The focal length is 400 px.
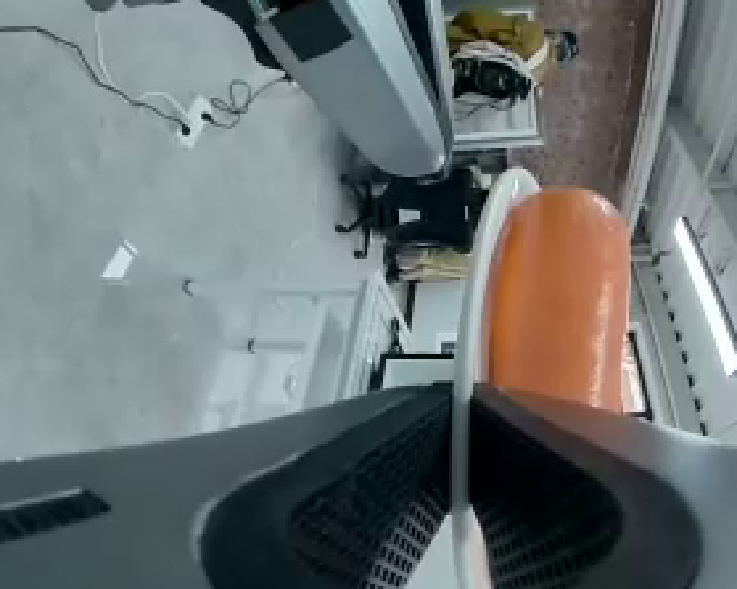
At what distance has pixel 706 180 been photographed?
2.075 metres

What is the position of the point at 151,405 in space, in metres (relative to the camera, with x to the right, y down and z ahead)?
(-0.766, 0.410, 1.423)

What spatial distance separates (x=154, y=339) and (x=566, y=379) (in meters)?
1.566

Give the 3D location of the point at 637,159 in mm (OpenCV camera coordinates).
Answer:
(2356, -1109, 2840)

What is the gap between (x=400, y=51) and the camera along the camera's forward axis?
109 mm

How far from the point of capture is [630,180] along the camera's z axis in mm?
3150

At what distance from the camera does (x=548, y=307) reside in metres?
0.122

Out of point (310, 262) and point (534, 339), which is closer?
point (534, 339)

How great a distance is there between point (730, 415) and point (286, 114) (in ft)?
12.584

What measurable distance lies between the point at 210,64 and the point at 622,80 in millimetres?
3121

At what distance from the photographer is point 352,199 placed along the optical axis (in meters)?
3.167

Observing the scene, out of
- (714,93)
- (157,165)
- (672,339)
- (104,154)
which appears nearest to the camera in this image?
(104,154)

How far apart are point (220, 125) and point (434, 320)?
10.775 ft

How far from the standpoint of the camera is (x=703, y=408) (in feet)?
9.244

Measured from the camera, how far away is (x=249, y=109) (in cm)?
186.0

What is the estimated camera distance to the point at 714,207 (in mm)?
2008

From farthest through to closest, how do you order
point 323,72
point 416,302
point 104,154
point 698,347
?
point 416,302, point 698,347, point 104,154, point 323,72

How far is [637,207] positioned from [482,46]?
2566 millimetres

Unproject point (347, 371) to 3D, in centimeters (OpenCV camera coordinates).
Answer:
(-6.1, 21.4, 116.3)

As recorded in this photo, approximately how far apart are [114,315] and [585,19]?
3356 mm

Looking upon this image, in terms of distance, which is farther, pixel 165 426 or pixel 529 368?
pixel 165 426

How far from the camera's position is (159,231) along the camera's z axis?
1444mm
